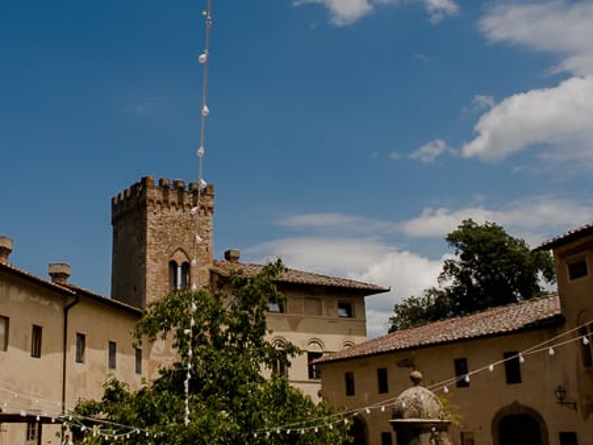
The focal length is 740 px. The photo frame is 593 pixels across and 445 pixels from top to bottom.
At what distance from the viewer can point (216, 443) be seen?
1431 cm

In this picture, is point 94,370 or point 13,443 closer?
point 13,443

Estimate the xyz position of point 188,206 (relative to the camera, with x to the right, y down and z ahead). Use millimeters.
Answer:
(-6443, -969, 43460)

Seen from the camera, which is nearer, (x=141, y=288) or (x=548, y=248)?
(x=548, y=248)

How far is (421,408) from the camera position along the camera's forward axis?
2115cm

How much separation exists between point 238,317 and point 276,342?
23175mm

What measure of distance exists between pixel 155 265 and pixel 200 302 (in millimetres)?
25025

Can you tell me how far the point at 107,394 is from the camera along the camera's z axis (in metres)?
16.5

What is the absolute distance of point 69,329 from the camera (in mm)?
26401

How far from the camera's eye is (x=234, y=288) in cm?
1745

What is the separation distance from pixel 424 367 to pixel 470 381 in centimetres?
300

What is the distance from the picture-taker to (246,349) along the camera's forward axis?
16.9 metres

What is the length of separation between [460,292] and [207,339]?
3656cm

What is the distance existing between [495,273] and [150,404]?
124 feet

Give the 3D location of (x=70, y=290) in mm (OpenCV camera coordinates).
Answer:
(-8106, 2459, 25764)

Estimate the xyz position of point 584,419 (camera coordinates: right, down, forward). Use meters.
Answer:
(9.11, 6.27, 26.14)

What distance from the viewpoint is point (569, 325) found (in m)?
26.9

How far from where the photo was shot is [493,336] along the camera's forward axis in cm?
2999

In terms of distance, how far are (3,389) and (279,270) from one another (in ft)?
34.3

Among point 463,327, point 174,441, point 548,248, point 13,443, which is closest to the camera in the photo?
point 174,441

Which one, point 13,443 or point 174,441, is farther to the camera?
point 13,443

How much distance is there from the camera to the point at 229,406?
50.6 ft

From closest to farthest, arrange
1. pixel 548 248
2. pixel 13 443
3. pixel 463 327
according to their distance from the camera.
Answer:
pixel 13 443 < pixel 548 248 < pixel 463 327
